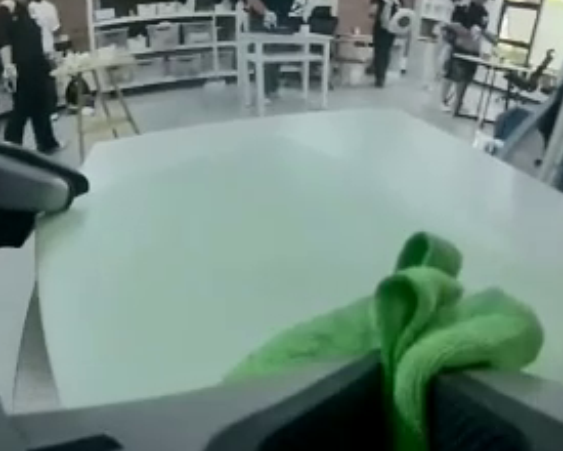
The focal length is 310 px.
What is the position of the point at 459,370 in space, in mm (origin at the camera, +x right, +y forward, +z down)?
(52, 81, 48)

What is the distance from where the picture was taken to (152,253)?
0.995 feet

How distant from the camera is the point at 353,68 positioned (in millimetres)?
4164

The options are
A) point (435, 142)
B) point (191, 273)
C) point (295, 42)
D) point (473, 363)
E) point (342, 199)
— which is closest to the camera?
point (473, 363)

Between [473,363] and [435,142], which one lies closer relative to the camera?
[473,363]

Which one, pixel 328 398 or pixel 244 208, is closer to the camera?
pixel 328 398

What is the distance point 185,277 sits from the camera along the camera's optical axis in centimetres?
27.3

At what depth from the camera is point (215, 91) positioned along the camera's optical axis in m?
4.041

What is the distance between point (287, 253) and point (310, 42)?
314.5 cm

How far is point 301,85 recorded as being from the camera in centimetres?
362.9

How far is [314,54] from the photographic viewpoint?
10.127ft

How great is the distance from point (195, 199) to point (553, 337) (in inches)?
14.82

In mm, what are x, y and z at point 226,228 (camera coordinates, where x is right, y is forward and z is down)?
(-54, 323, 3)

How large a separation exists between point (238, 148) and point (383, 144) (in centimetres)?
22.9

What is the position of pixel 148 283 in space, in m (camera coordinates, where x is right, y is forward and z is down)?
(-0.112, 0.271, 0.048)

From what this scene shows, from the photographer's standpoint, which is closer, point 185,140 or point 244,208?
point 244,208

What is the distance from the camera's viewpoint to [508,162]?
50.2 cm

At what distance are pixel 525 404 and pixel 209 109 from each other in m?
3.663

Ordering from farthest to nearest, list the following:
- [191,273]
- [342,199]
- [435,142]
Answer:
[435,142], [342,199], [191,273]

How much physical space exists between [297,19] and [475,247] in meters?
3.760

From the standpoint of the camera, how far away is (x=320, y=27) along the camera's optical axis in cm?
352.6

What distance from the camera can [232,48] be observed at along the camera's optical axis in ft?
13.557

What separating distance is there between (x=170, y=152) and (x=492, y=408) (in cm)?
50.3
